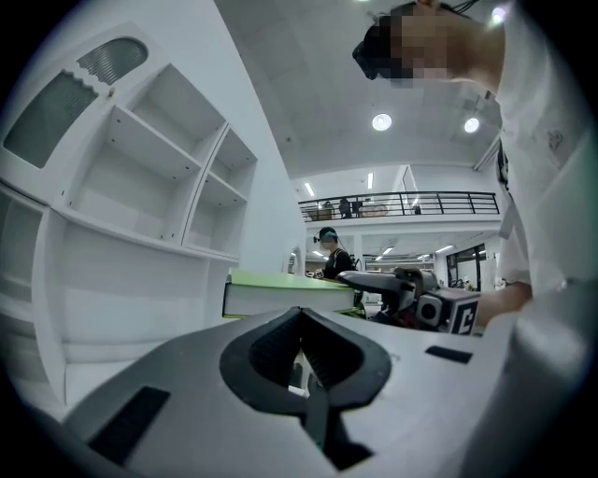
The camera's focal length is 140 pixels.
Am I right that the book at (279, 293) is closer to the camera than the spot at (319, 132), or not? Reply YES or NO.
YES
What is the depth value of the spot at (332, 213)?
Around 504.8 centimeters
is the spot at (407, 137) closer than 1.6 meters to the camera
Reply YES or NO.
NO
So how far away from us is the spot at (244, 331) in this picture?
Around 6.8 centimeters
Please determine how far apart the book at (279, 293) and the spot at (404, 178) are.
Around 714.0 centimeters
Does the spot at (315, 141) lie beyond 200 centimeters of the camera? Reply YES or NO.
YES
